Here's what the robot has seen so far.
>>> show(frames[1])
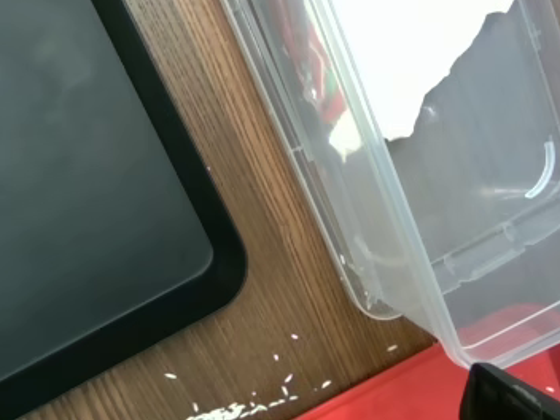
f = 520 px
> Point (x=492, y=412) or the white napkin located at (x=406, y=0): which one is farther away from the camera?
Of point (x=492, y=412) and the white napkin located at (x=406, y=0), the one sitting further away is the white napkin located at (x=406, y=0).
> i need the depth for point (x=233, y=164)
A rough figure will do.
The range from the camera to point (x=233, y=164) is 0.29 m.
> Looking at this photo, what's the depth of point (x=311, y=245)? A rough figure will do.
The estimated depth of point (x=311, y=245) from the camera is 0.31 m.
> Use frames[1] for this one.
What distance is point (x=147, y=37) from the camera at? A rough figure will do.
The z-distance from the camera to point (x=147, y=37) is 0.27 m.
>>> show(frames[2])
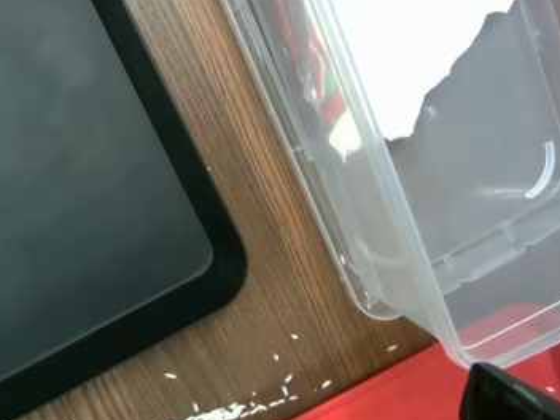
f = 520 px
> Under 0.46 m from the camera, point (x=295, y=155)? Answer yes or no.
yes
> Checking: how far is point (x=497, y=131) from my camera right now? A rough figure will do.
Seen from the camera, point (x=497, y=131) lies at a depth of 0.34 m.
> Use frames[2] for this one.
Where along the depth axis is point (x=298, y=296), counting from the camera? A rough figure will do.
The photo places point (x=298, y=296) at a depth of 0.31 m.
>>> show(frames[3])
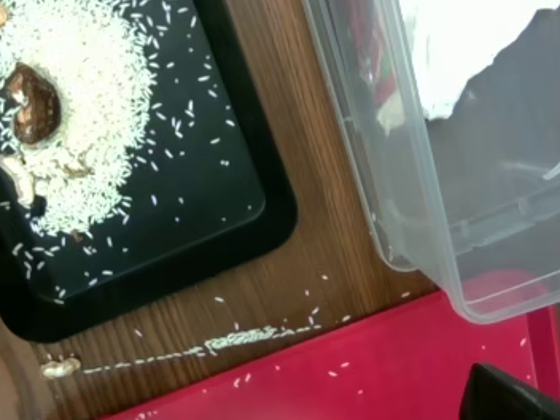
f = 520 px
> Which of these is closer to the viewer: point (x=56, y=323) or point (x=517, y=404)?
Of point (x=56, y=323) and point (x=517, y=404), nearest the camera position is point (x=517, y=404).
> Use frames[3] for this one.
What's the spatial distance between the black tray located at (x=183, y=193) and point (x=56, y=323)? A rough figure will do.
Measured point to point, the black tray located at (x=183, y=193) and point (x=56, y=323) are 0.12 m apart.
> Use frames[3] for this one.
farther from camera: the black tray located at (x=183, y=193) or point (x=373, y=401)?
Of the two, the black tray located at (x=183, y=193) and point (x=373, y=401), the farther is point (x=373, y=401).
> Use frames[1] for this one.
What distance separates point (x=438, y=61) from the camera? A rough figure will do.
In camera coordinates, point (x=438, y=61) has a depth of 0.30 m.
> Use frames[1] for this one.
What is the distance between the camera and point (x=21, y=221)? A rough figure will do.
The distance from the camera to point (x=21, y=221) is 0.26 m.
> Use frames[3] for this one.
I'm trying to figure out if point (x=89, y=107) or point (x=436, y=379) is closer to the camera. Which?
Comparing how far point (x=89, y=107) and point (x=436, y=379) are from the camera, the nearer is point (x=89, y=107).
